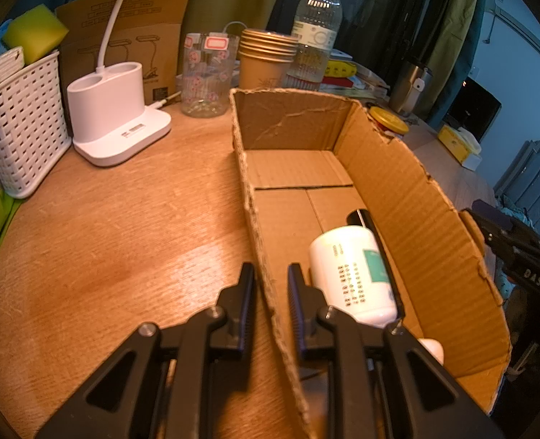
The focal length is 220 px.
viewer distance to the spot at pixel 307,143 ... 218 millimetres
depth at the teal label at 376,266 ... 103 millimetres
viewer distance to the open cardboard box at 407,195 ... 147 millimetres
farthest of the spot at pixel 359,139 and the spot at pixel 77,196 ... The spot at pixel 359,139
